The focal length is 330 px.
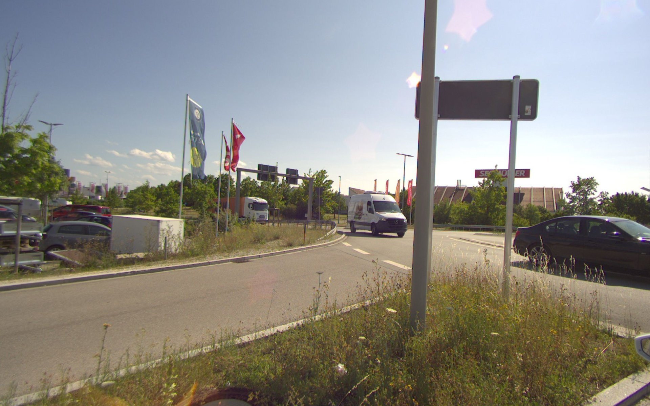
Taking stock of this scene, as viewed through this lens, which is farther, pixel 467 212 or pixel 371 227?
pixel 467 212

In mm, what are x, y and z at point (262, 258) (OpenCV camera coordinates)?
(-1840, 1445, 9510)

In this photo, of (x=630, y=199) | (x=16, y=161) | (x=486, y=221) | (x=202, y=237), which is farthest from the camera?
(x=630, y=199)

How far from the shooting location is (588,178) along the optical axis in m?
53.3

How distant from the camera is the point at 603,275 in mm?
7761

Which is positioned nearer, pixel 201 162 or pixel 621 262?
pixel 621 262

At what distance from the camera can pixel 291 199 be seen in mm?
73497

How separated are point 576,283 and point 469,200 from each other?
47777 mm

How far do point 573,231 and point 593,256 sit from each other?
971mm

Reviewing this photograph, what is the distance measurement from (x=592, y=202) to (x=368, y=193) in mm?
50719

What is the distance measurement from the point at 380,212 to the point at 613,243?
12758 millimetres

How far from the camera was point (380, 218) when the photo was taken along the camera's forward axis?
20.0 metres

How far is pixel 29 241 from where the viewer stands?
11.7m

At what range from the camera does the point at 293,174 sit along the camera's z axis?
4734 centimetres

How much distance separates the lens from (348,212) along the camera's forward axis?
79.4 feet

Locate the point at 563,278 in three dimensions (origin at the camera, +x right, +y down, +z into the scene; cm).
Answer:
(520, 154, 735)

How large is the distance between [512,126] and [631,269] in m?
6.04

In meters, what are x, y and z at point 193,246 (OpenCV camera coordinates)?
(-4.51, 1.32, 11.20)

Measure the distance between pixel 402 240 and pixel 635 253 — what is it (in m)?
8.64

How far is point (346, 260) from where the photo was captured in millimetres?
9230

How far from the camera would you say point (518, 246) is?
9902 millimetres

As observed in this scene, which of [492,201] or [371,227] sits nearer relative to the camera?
[371,227]

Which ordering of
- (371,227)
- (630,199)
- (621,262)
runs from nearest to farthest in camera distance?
1. (621,262)
2. (371,227)
3. (630,199)
